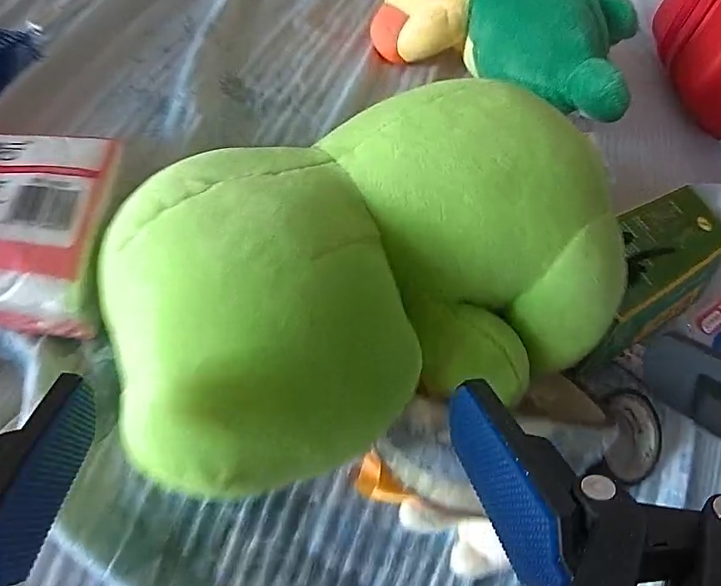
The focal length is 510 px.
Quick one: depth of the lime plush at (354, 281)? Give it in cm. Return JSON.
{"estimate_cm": 13.4}
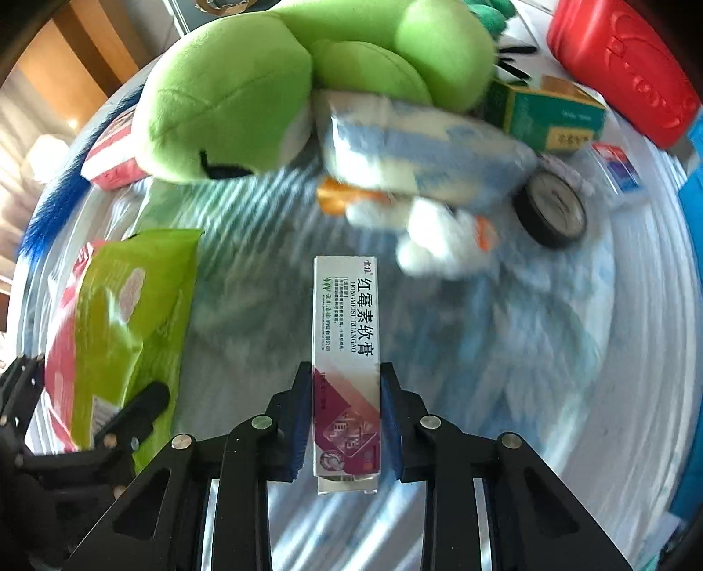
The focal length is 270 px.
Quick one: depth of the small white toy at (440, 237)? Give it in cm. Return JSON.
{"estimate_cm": 11.5}
